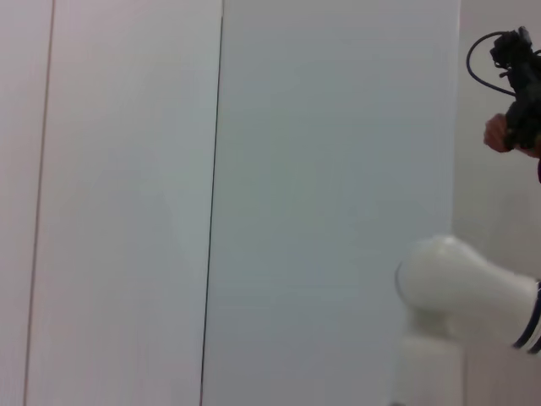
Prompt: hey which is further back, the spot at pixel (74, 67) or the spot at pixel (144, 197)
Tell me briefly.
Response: The spot at pixel (144, 197) sits farther back.

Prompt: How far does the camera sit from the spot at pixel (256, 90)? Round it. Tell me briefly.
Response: Around 85 centimeters.

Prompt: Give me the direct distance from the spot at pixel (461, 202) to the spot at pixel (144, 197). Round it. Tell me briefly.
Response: Close to 133 centimeters.

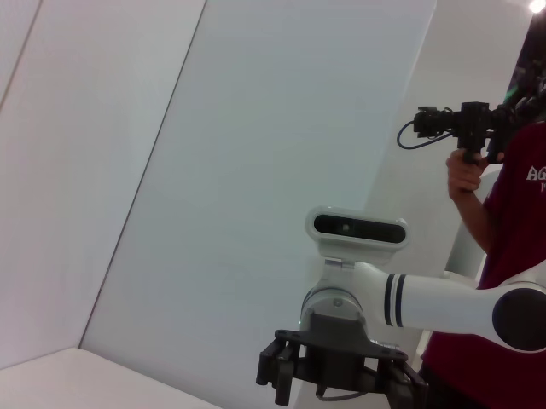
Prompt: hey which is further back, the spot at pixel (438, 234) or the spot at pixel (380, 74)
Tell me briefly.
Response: The spot at pixel (438, 234) sits farther back.

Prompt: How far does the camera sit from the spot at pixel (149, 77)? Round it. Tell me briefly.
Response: Around 82 centimeters.

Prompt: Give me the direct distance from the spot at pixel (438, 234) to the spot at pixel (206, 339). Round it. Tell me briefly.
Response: Close to 122 centimeters.

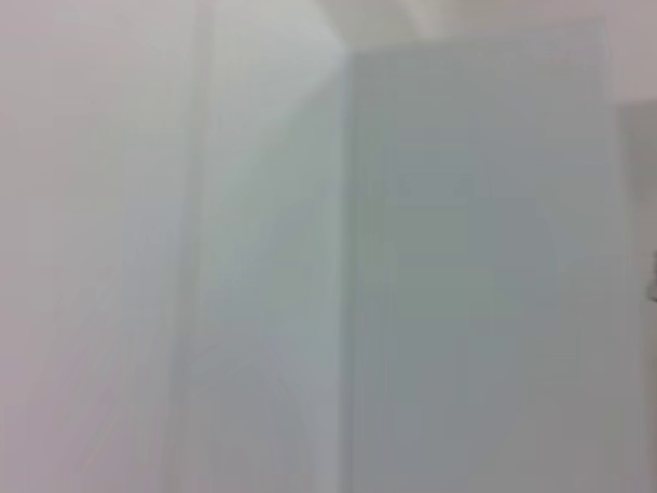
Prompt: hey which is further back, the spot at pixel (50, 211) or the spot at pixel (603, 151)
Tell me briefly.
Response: The spot at pixel (603, 151) sits farther back.

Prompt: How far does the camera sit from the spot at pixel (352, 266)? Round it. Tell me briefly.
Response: Around 94 centimeters.

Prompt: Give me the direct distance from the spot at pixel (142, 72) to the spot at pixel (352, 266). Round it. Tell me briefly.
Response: Close to 46 centimeters.

